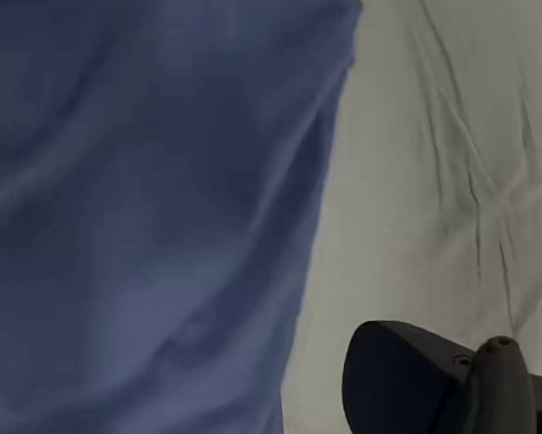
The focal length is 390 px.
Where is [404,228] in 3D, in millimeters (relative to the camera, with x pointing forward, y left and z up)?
(229, -80, -9)

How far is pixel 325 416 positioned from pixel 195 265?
0.120 metres

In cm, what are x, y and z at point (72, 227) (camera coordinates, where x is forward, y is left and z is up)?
(14.8, 8.2, -0.6)

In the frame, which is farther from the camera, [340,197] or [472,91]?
[472,91]

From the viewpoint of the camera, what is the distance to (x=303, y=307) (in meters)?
0.199

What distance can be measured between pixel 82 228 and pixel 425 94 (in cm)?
22.0

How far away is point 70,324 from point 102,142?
8.2cm

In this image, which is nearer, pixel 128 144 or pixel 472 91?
pixel 128 144

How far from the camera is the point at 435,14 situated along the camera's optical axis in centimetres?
25.5

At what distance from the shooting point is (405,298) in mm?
231

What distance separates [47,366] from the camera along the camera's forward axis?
0.145 m

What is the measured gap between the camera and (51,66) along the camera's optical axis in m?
0.142

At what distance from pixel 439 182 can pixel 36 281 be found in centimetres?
23.4

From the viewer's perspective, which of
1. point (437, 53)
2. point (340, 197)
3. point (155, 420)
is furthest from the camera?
point (437, 53)

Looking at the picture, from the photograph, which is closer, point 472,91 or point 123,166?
point 123,166

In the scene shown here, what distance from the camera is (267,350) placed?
192 mm

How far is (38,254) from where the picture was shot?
0.142m

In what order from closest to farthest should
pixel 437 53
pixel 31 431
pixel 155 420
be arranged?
pixel 31 431 → pixel 155 420 → pixel 437 53

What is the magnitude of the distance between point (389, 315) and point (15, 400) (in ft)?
0.651

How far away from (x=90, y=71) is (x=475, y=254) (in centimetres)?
26.9

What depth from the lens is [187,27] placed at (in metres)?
0.171

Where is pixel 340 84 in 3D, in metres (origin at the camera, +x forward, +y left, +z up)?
(0.210, -0.041, 0.071)

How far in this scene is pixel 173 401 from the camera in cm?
17.2
